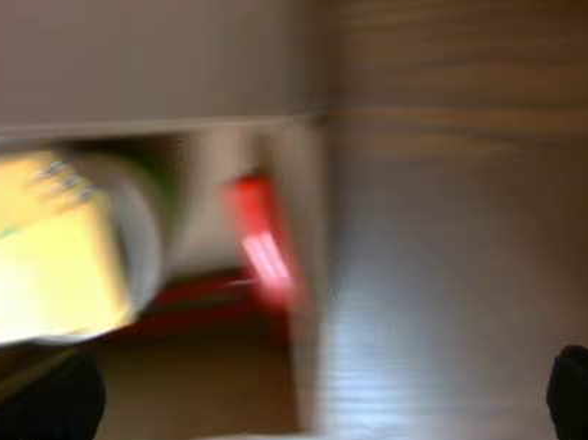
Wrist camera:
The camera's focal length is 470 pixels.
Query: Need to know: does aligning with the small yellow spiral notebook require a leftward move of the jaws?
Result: yes
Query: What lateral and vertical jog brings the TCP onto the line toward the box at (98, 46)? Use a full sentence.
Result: Centering the claw on the box means moving it 100 mm to the left and 52 mm up.
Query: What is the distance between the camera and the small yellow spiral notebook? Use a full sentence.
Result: The depth of the small yellow spiral notebook is 189 mm.
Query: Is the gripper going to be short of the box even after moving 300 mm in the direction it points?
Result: no
